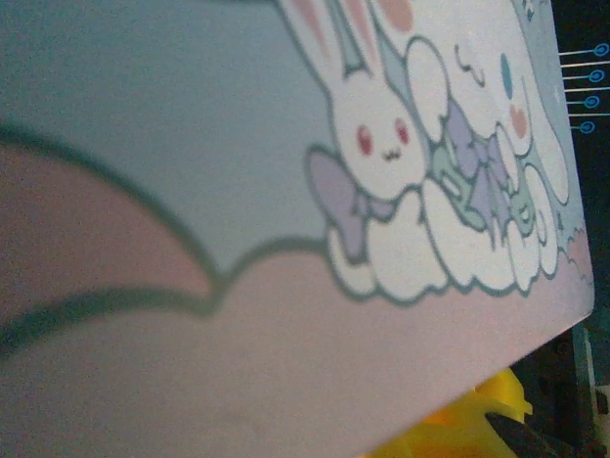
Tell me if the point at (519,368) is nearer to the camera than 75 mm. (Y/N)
N

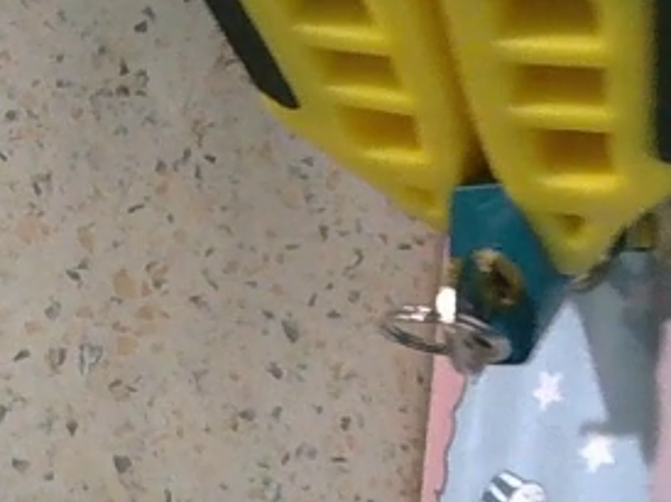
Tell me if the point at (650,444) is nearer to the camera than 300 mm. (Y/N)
Y

